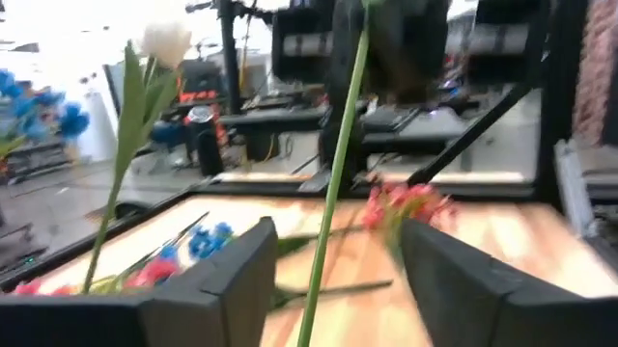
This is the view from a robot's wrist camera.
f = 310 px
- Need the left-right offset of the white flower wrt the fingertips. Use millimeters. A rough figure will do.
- Left by 105 mm.
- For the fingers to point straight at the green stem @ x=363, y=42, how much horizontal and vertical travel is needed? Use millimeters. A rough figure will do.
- Right by 17 mm and up by 65 mm.
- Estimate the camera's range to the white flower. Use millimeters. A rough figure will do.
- 201 mm.
